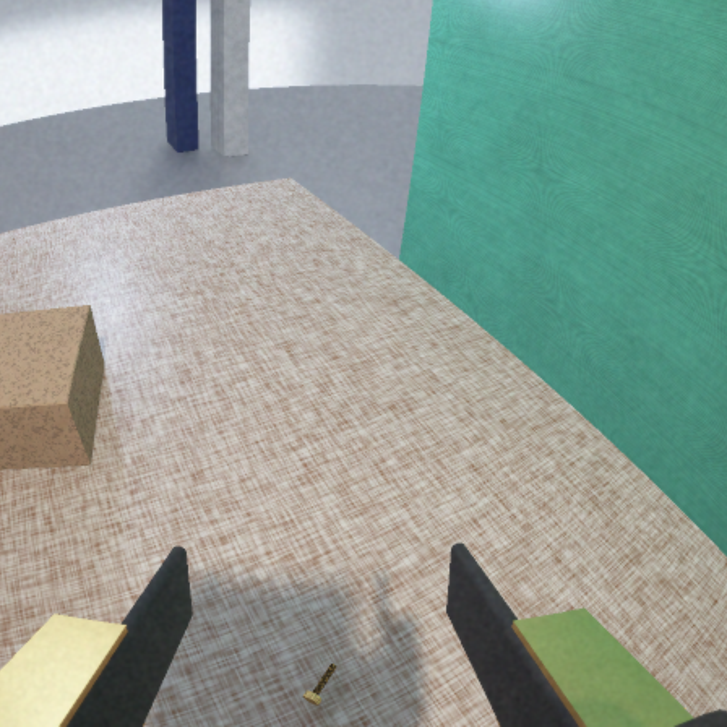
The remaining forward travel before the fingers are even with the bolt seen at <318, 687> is 55 mm.
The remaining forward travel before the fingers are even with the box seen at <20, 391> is 111 mm.
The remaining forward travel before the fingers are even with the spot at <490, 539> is 117 mm.
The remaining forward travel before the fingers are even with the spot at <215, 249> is 334 mm.
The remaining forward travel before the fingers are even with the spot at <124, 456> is 146 mm.
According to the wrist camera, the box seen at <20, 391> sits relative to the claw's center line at 32 mm up.
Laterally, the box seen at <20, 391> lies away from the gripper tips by 147 mm to the left.
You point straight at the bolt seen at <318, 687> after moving 0 mm to the right and 76 mm down.
